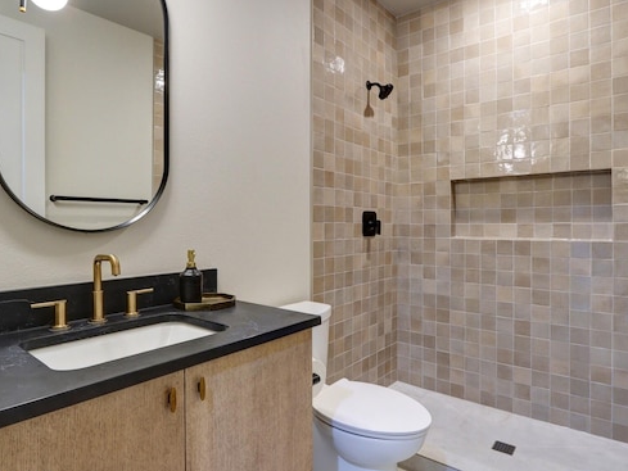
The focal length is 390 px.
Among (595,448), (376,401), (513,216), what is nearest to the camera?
(376,401)

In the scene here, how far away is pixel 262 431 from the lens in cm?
107

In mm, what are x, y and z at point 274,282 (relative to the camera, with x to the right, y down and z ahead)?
(-188, 226, 1868)

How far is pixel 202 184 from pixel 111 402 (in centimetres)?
95

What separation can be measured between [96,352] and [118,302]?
198mm

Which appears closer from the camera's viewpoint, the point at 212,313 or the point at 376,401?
the point at 212,313

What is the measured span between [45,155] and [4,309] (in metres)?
0.45

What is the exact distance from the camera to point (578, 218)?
216 cm

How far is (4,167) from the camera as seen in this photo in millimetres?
1089

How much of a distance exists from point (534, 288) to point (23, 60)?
98.8 inches

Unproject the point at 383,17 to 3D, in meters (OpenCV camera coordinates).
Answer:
(0.47, -1.47, 2.59)

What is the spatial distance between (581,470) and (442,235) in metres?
1.38

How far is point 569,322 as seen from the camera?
212 cm

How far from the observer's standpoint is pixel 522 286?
227 cm

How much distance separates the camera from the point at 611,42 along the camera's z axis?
1.97 meters

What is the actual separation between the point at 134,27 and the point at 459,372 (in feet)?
8.22

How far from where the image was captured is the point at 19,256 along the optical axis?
1.12m

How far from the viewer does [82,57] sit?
4.13 ft

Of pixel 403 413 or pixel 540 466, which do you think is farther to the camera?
pixel 540 466

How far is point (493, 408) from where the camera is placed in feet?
7.72

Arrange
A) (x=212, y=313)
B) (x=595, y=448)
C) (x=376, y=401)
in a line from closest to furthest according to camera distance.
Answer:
(x=212, y=313), (x=376, y=401), (x=595, y=448)

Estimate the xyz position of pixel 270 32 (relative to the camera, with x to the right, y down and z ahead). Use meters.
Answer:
(-0.20, -0.96, 1.83)

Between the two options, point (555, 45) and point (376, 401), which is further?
point (555, 45)
